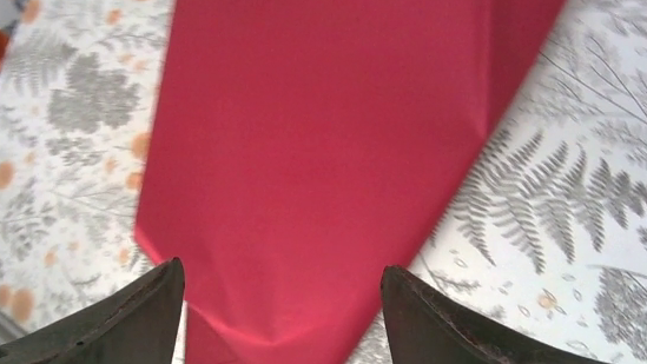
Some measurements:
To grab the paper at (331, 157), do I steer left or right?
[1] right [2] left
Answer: 1
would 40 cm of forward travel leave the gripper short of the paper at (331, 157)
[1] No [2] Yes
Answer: 1
